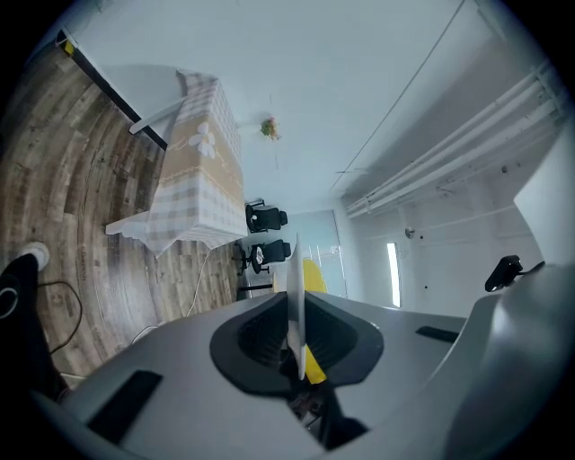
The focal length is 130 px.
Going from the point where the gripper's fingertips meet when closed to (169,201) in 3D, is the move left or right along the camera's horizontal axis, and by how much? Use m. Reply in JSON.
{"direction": "left", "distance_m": 0.440}

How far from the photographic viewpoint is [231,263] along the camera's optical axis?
7.408 feet

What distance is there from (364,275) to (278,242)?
2293mm

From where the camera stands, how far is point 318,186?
2473mm

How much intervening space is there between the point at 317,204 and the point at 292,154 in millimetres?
1954

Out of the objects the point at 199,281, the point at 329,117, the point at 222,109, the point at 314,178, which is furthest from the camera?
the point at 314,178

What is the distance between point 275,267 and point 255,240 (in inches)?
30.28

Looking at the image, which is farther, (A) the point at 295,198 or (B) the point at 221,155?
(A) the point at 295,198

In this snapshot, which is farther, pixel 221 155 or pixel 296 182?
pixel 296 182

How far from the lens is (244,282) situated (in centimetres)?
277.6

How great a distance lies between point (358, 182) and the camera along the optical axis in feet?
8.32

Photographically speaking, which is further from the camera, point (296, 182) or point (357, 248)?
point (357, 248)

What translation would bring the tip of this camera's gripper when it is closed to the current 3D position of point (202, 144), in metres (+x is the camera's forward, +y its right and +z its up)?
(0.318, -0.351, 0.378)

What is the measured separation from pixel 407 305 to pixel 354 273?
1397mm

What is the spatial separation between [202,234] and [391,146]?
2.25 m

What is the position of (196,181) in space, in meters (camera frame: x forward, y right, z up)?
(0.406, -0.329, 0.161)

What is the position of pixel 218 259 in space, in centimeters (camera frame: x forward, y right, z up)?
(184.4, -105.9, -47.8)

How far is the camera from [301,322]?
87 millimetres

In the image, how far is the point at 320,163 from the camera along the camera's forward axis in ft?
5.61

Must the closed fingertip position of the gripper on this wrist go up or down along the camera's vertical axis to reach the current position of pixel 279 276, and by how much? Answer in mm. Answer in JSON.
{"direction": "down", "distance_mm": 1073}

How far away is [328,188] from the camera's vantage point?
260.6cm

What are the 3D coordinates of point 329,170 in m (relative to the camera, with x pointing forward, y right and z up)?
(1.917, 0.587, 0.858)

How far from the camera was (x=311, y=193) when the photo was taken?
2.76 metres

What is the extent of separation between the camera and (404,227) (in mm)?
2258

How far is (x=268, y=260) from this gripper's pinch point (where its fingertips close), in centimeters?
285.4

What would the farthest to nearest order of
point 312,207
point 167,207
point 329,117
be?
1. point 312,207
2. point 329,117
3. point 167,207

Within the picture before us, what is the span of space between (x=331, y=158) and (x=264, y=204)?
1.64m
